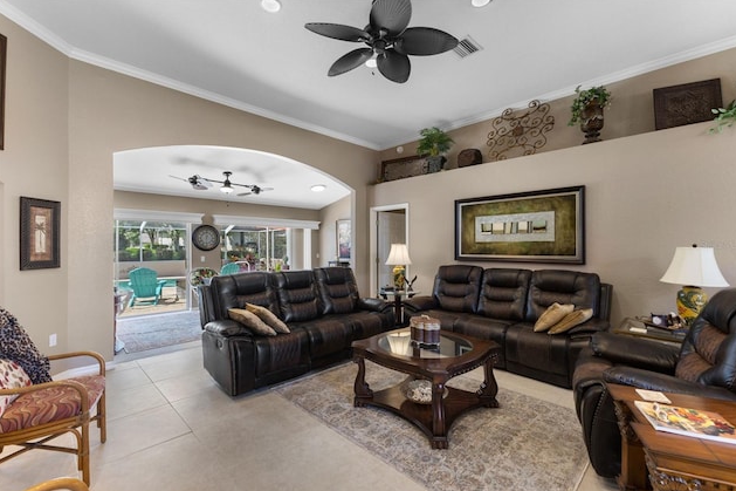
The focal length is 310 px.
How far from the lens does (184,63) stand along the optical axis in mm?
3491

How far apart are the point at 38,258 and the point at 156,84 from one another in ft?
7.52

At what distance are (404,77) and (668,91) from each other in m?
3.00

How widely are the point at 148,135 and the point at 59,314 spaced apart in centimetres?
214

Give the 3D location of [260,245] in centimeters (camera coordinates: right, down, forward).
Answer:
(-341, 0, 988)

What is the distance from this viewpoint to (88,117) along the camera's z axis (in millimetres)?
3345

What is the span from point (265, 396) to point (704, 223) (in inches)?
179

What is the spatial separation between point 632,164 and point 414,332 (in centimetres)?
308

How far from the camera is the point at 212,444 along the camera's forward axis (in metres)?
2.18

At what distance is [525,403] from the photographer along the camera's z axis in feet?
8.99

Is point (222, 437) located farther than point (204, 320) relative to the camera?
No

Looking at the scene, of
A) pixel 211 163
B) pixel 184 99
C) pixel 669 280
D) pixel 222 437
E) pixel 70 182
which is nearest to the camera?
pixel 222 437

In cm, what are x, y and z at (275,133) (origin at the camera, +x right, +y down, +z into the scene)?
(-145, -176, 490)

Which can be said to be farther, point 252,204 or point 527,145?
point 252,204

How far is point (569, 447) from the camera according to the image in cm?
213

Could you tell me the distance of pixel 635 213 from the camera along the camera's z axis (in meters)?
3.46

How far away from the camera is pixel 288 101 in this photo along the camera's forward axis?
444 centimetres

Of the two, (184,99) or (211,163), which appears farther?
(211,163)

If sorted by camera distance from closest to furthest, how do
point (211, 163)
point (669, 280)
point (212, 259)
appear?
1. point (669, 280)
2. point (211, 163)
3. point (212, 259)

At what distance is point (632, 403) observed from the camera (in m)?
1.38

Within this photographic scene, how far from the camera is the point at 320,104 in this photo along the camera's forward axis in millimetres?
4561

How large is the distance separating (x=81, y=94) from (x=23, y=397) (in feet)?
10.1

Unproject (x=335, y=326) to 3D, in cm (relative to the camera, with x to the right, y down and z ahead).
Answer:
(-37, 91, 352)
